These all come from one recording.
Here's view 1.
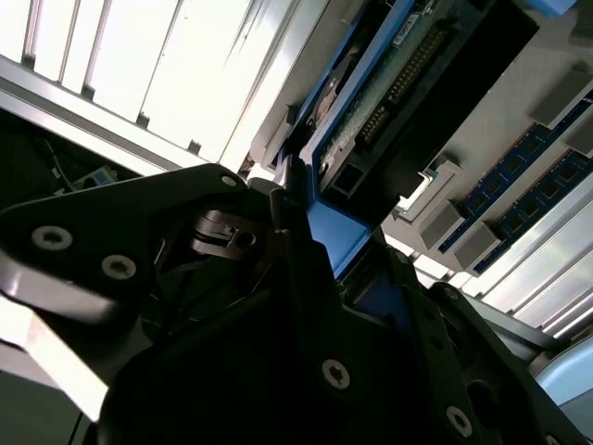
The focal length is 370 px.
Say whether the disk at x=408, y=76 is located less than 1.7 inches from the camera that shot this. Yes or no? no
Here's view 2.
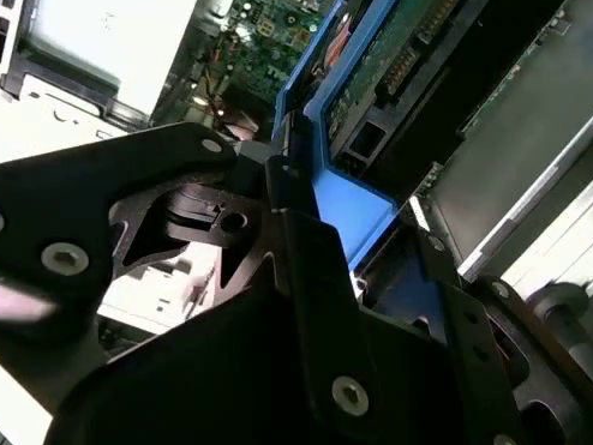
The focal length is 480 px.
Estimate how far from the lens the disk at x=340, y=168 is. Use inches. about 5.3 inches
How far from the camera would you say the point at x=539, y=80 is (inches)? about 14.6 inches
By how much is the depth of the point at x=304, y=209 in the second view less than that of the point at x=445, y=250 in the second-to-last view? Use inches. 6.4 inches
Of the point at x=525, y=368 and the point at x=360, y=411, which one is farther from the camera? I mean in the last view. the point at x=525, y=368
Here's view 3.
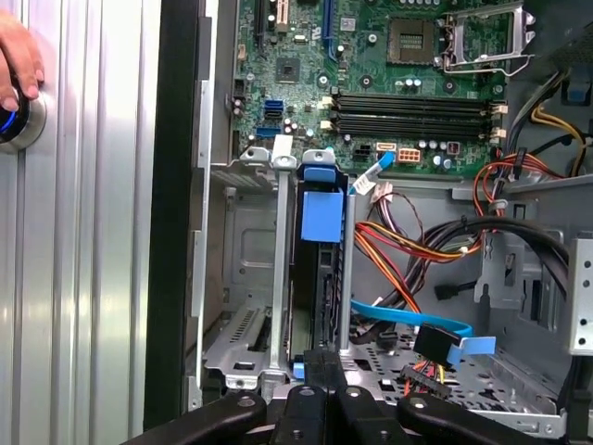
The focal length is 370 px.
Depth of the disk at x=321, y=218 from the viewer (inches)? about 7.6 inches
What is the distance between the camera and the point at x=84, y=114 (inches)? about 14.0 inches
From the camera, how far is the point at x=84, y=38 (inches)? about 13.9 inches
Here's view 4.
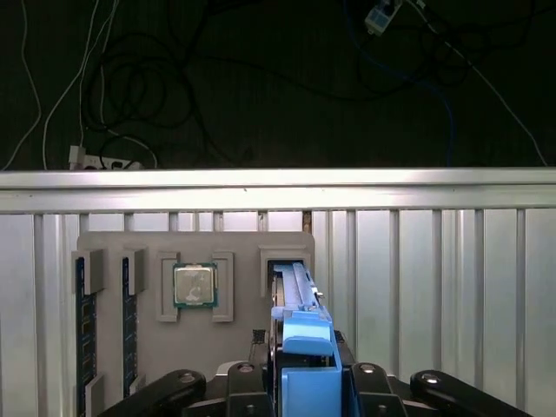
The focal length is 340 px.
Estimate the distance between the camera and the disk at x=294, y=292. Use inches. about 7.4 inches
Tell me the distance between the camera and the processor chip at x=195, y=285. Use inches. about 11.3 inches
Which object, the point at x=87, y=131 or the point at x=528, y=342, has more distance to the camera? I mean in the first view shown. the point at x=528, y=342
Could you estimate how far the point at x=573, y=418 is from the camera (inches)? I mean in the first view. about 14.5 inches
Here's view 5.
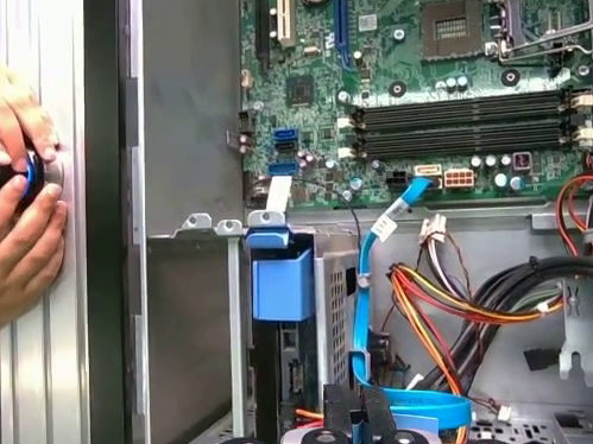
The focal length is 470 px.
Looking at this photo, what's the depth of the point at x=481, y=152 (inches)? about 12.2 inches
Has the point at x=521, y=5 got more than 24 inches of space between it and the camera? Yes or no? no
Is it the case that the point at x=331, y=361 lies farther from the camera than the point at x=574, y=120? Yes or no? no
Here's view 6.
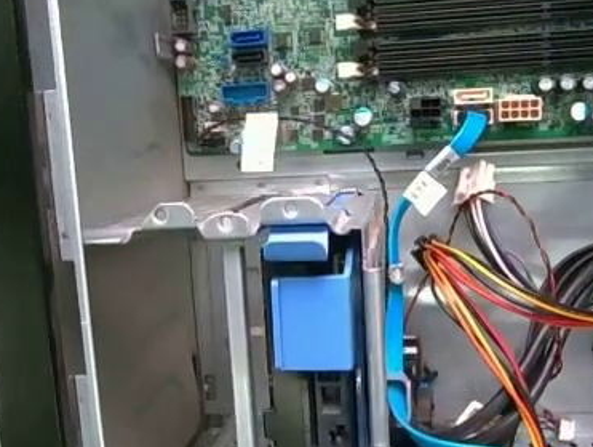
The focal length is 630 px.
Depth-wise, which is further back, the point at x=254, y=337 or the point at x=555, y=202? the point at x=555, y=202
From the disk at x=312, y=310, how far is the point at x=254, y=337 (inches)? about 0.9 inches
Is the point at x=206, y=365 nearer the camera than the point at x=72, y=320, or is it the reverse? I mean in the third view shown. the point at x=206, y=365
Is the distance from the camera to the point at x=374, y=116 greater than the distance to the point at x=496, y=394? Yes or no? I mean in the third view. yes
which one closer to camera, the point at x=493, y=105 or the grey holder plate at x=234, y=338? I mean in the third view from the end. the grey holder plate at x=234, y=338
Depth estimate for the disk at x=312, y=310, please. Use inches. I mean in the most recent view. about 6.8 inches
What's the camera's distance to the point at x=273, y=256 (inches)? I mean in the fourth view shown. about 10.7 inches
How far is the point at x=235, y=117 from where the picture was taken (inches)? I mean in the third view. about 13.1 inches
